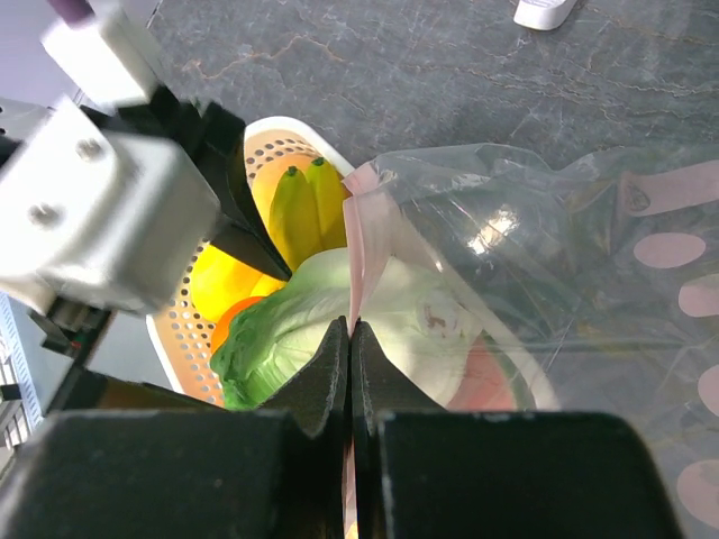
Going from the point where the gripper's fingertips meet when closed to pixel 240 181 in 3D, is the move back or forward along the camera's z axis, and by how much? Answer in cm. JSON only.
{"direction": "forward", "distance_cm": 6.3}

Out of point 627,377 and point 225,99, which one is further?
point 225,99

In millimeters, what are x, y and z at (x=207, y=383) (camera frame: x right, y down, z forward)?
(-134, 101, 390)

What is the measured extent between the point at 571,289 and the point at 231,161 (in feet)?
0.802

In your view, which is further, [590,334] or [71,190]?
[590,334]

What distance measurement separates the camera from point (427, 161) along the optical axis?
1.197 ft

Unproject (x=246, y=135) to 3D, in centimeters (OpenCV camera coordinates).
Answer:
(-9.3, -11.3, 36.7)

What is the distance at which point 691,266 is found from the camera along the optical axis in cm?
27.4

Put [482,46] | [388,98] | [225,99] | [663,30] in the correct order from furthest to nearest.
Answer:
1. [225,99]
2. [388,98]
3. [482,46]
4. [663,30]

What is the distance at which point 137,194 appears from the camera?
0.346 feet

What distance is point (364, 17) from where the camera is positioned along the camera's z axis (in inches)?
16.69

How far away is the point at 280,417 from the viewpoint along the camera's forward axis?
0.116ft

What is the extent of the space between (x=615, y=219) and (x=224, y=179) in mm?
258

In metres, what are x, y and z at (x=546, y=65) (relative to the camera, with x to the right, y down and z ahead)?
(0.143, -0.155, 0.328)

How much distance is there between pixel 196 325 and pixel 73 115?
34.3 centimetres

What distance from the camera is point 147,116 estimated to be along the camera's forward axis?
115 millimetres

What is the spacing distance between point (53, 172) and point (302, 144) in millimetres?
271

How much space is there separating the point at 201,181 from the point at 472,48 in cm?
31.8

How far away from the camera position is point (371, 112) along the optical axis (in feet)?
1.338

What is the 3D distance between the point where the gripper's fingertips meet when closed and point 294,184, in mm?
164

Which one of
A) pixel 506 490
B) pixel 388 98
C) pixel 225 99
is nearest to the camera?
pixel 506 490

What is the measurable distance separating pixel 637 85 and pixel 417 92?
167 mm

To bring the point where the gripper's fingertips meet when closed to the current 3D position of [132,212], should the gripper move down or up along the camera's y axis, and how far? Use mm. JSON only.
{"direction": "up", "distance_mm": 34}

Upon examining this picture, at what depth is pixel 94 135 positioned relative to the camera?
0.352ft

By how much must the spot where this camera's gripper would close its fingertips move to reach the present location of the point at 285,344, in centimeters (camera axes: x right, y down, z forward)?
(-3.2, 1.5, 6.2)

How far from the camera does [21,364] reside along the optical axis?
715mm
